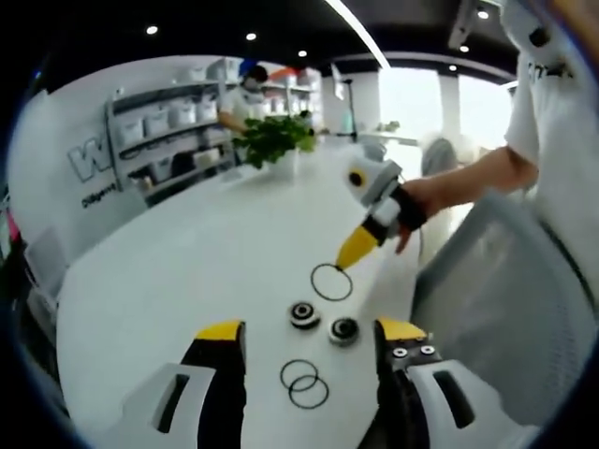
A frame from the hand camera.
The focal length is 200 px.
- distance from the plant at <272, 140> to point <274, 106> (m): 2.95
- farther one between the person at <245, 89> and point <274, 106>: point <274, 106>
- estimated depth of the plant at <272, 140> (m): 0.77
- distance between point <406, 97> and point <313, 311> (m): 5.48
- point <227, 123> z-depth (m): 1.31
